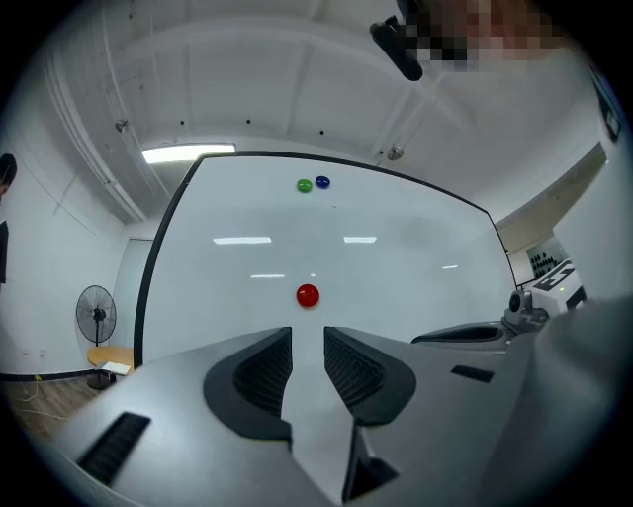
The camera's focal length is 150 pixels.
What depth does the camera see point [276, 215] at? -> approximately 24.0 centimeters
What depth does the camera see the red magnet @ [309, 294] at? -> approximately 19.2 centimeters
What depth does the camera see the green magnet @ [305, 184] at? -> approximately 26.7 centimeters
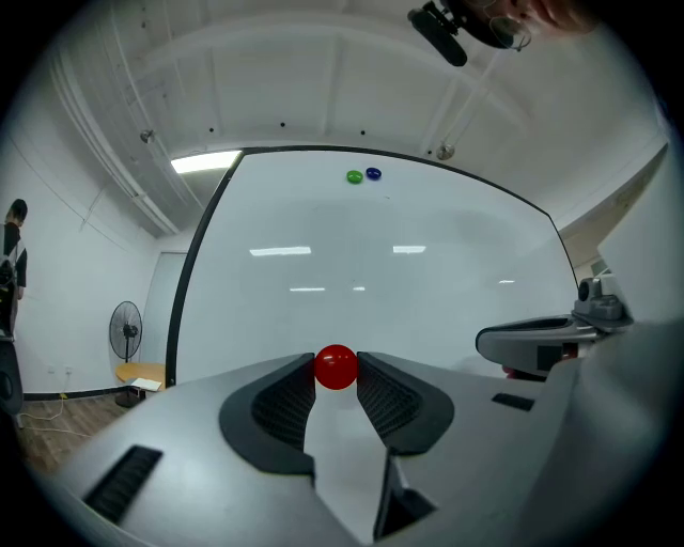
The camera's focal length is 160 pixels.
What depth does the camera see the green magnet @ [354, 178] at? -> approximately 25.6 centimeters
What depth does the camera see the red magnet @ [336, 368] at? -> approximately 10.3 centimeters
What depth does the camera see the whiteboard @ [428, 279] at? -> approximately 20.7 centimeters
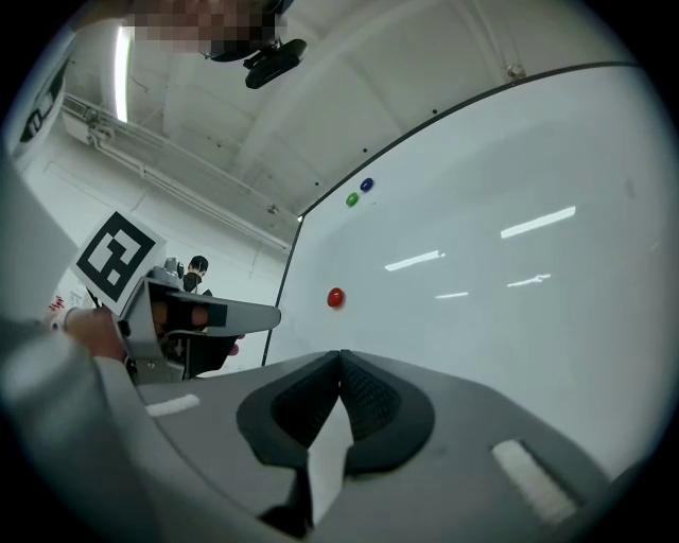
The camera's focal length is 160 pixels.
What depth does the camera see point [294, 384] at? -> approximately 6.3 centimeters
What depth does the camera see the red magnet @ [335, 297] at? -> approximately 23.7 centimeters
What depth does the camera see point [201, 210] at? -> approximately 202.8 centimeters
